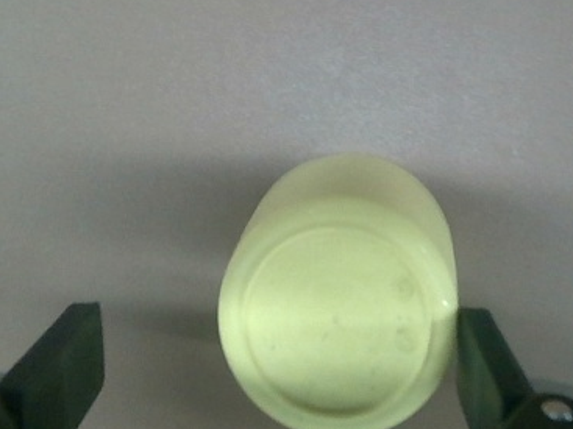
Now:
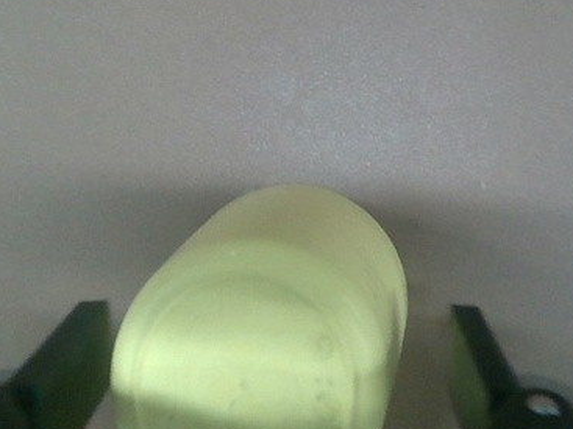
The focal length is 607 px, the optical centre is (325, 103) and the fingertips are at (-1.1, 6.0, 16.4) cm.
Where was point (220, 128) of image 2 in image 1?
[274, 99]
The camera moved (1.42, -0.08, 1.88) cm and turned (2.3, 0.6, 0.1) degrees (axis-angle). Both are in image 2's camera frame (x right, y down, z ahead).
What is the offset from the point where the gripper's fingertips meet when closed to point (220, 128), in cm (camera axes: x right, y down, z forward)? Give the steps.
Same point in image 1: (274, 99)
Lens distortion: small
Corrected for the turn = (274, 99) rotated by (-2.3, -0.6, -0.1) degrees = (268, 123)
Shift in x = 268 - 220 = 48 px
Pixels from centre = 268 - 325 = -57 px
Depth = (focal length * move right - pixels from centre * move ahead) / shift = (607 * 1.42 - (-57) * 1.88) / 48 = (861.94 - (-107.16)) / 48 = 969.1 / 48 = 20.2 cm
Right of the camera = (x - centre x) * depth / focal length = (220 - 325) * 20.2 / 607 = -3.5 cm
Down from the camera = (y - centre y) * depth / focal length = (128 - 103) * 20.2 / 607 = 0.8 cm
From the fingertips = (right, down, depth) - fingertips = (-3.5, 0.8, 20.2) - (-1.1, 6.0, 16.4) = (-2.4, -5.2, 3.8) cm
Would closing now pinch that exact spot? no
